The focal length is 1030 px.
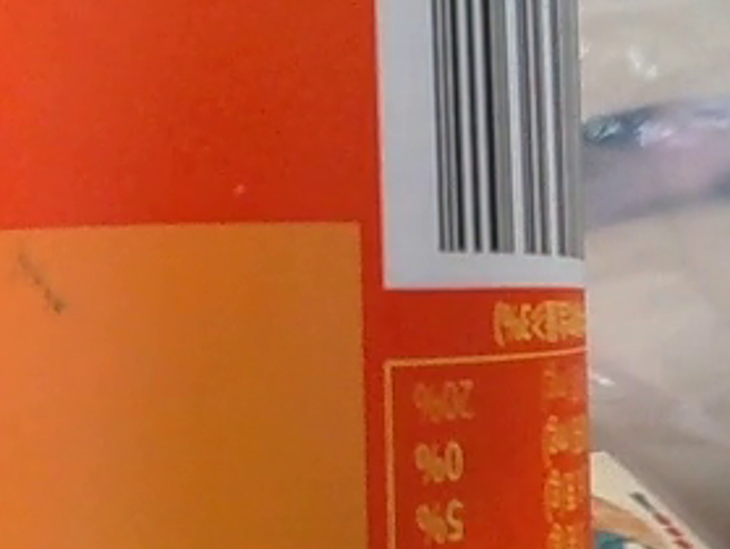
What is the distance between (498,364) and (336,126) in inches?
0.73

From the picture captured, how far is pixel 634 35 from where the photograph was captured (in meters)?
0.161

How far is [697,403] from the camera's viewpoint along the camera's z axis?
0.216 metres

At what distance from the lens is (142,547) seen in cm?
5.5

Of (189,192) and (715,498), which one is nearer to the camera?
(189,192)

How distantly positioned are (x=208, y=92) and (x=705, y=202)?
145 mm

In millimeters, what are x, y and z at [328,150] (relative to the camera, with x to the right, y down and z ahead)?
(-2, -7, 60)

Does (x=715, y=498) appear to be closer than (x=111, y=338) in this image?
No

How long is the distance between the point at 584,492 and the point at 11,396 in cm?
4.1

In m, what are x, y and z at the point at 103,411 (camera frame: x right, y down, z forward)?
(-0.015, 0.008, 0.056)

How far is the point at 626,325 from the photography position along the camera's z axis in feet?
0.681

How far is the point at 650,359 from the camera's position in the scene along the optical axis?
0.212 m

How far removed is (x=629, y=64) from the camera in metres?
0.165

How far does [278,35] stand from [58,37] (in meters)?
0.013

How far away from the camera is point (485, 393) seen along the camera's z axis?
6.6 centimetres

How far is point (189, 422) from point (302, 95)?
2.0 centimetres

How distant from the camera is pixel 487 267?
67 mm

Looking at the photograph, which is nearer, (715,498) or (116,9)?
(116,9)

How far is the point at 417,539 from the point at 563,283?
2.2 centimetres

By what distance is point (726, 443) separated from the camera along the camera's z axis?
221mm

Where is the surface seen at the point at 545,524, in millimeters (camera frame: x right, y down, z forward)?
(11, 16, 69)
